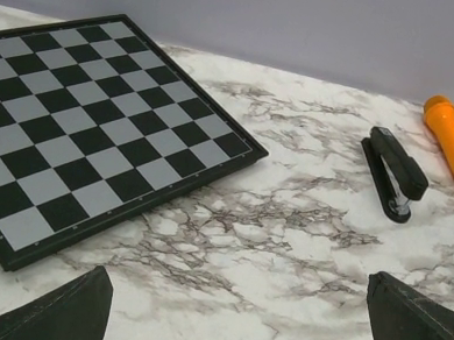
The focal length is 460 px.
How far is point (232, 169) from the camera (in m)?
0.53
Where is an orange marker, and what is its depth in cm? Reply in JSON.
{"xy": [441, 120], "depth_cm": 71.4}
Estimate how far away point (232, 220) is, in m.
0.50
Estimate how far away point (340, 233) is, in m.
0.54
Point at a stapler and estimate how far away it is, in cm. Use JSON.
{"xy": [402, 183], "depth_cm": 56.2}
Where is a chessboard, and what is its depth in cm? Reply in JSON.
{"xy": [61, 130], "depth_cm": 48.1}
